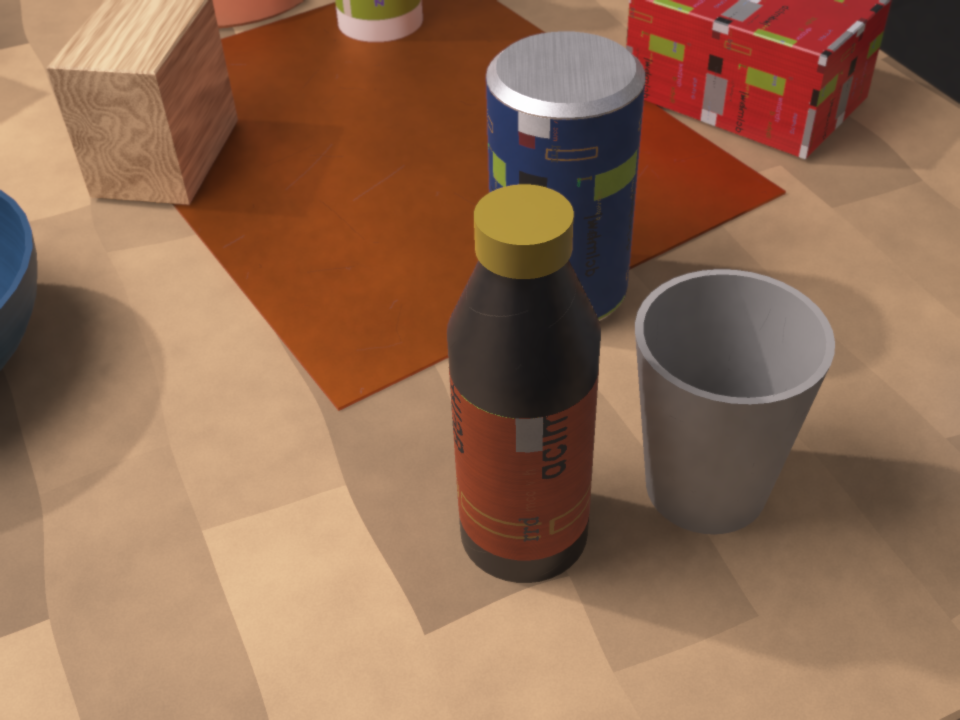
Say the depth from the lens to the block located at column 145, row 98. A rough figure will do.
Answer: 22 inches
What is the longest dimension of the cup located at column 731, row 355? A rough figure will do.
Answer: 4 inches
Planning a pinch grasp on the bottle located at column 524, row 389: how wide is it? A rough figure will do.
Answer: 2 inches
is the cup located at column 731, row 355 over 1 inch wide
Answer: yes
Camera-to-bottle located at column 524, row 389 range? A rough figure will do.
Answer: 14 inches
